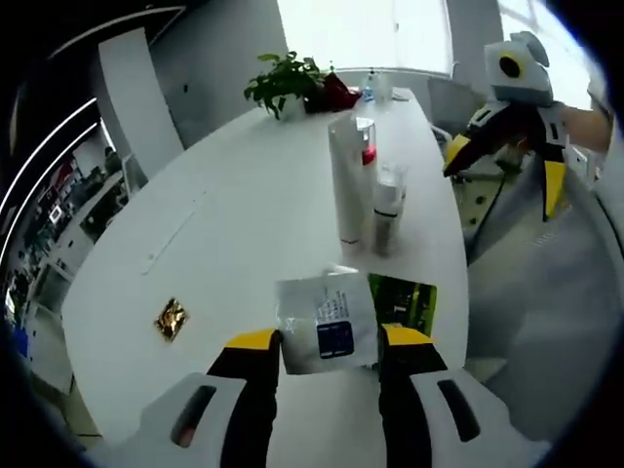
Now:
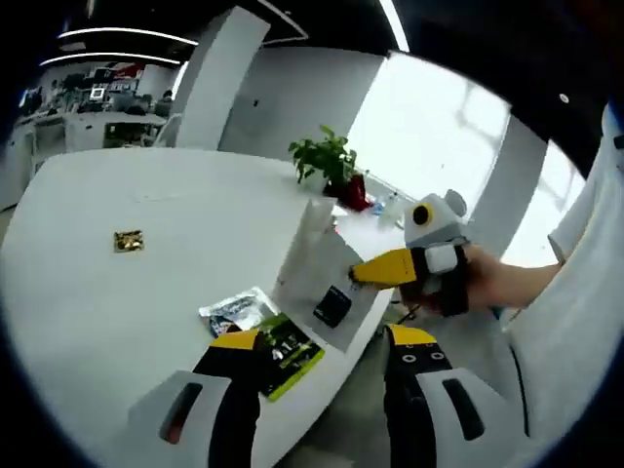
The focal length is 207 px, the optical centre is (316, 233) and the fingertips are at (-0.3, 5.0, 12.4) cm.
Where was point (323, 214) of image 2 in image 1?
[348, 134]
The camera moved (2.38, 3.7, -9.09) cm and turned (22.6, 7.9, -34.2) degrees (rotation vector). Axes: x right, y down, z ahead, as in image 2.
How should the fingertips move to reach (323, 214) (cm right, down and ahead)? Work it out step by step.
Same point in image 1: (348, 134)
Lens distortion: small
Corrected for the turn = (348, 134) rotated by (-22.6, -7.9, 34.2) degrees = (341, 242)
Disparity in y = 242 − 214 = 28 px
Pixels from centre = 242 − 233 = 9 px
Depth = (focal length × move down − pixels from centre × move ahead) / disparity = (207 × 3.7 − 9 × (-9.09)) / 28 = (765.9 − (-81.81)) / 28 = 847.71 / 28 = 30.3 cm
Right of the camera = (x − centre x) × depth / focal length = (323 − 316) × 30.3 / 207 = 1.0 cm
Down from the camera = (y − centre y) × depth / focal length = (214 − 233) × 30.3 / 207 = -2.8 cm
Offset = (right, down, depth) − fingertips = (1.0, -2.8, 30.3) − (-0.3, 5.0, 12.4) = (1.3, -7.8, 17.9) cm
Would closing now pinch that exact spot? no
